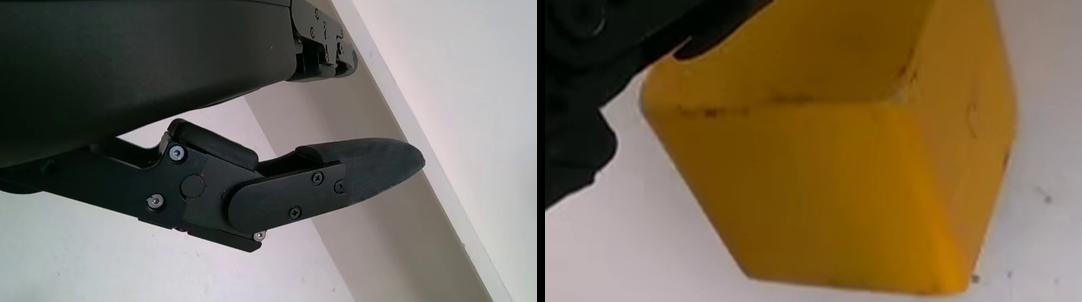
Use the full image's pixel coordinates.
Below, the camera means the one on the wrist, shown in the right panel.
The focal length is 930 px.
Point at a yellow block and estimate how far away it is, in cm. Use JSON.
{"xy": [845, 137], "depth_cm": 14.2}
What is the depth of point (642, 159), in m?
0.265
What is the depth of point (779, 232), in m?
0.169
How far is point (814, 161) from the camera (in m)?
0.149
